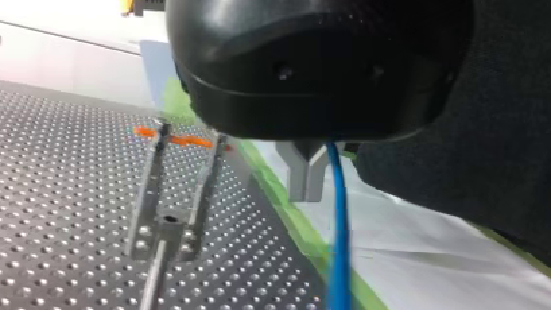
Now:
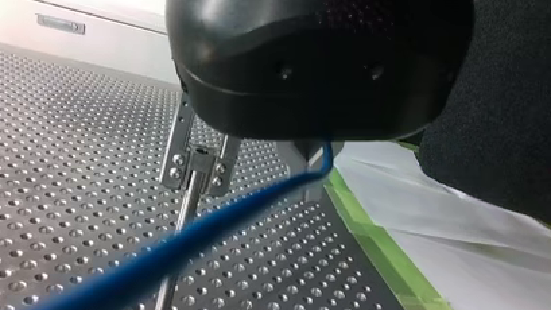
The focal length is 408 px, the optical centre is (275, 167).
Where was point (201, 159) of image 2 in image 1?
[171, 229]
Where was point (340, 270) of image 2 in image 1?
[299, 297]
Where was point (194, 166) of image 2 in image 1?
[163, 237]
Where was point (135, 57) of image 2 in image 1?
[58, 68]
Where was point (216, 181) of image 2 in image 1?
[186, 248]
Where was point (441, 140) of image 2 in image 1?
[376, 149]
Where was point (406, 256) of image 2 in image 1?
[357, 274]
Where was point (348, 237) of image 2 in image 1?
[302, 261]
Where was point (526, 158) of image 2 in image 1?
[452, 164]
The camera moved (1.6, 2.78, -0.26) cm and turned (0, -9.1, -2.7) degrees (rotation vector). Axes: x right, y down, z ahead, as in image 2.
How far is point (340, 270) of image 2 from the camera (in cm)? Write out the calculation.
Same point in image 1: (299, 297)
Lens distortion: small
With the camera's turn undone = (299, 297) rotated by (0, 9.1, 2.7) degrees = (359, 302)
Disparity in y = 302 - 270 = 32 px
Pixels from centre = 302 - 167 = 135 px
Depth = (focal length * move down - pixels from centre * move ahead) / disparity = (408 * 2.78 - 135 * (-0.26)) / 32 = (1134.24 - (-35.1)) / 32 = 1169.34 / 32 = 36.5 cm
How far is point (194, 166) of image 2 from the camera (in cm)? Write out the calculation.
Same point in image 1: (163, 237)
Lens distortion: small
With the camera's turn undone = (163, 237) rotated by (0, 9.1, 2.7) degrees = (227, 231)
Disparity in y = 231 - 166 = 65 px
Pixels from centre = 231 - 167 = 64 px
Depth = (focal length * move down - pixels from centre * move ahead) / disparity = (408 * 2.78 - 64 * (-0.26)) / 65 = (1134.24 - (-16.64)) / 65 = 1150.88 / 65 = 17.7 cm
